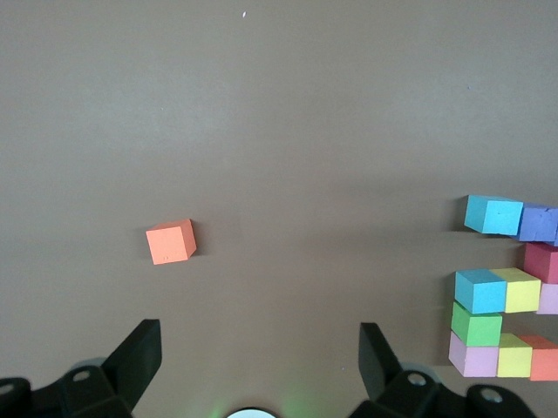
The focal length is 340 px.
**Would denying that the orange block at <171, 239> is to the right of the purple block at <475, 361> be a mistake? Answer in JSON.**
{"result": "no"}

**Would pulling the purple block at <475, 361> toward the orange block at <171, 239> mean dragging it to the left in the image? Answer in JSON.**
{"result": "yes"}

